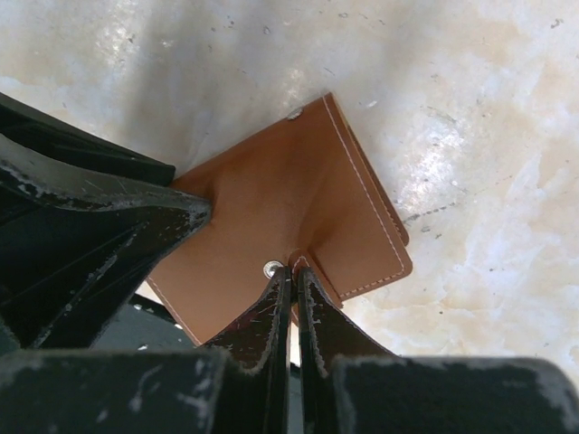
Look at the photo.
Of the pair pixel (200,169) and pixel (27,287), the one farther out is pixel (200,169).
In this image, pixel (468,158) is behind pixel (35,187) by roughly 8.4 cm.
The distance between the lens and pixel (488,231) is 16.4 cm.
The distance separating pixel (35,187) and pixel (264,36) is roughly 10.5 cm.
Pixel (264,36) is at a depth of 14.8 cm.
